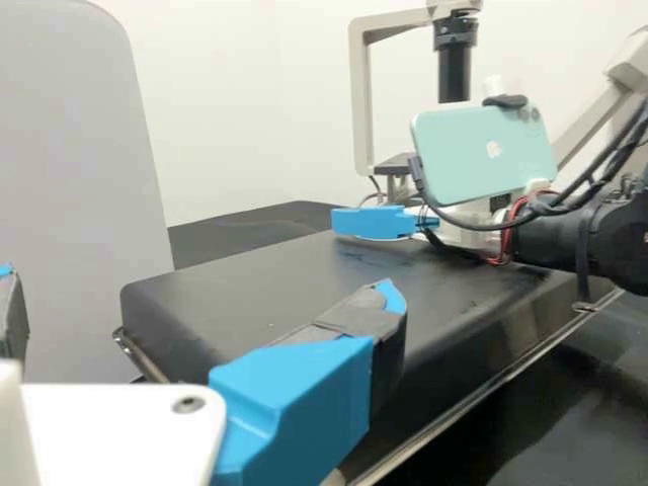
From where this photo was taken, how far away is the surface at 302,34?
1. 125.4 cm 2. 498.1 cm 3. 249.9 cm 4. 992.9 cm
1.
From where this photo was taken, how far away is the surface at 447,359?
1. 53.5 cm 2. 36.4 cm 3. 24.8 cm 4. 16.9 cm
3.
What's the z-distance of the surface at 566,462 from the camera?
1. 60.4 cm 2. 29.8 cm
2.
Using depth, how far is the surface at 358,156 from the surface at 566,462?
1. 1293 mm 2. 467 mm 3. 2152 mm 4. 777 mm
2.
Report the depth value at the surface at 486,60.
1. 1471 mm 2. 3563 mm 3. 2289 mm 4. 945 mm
4.
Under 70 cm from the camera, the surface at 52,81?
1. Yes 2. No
1.
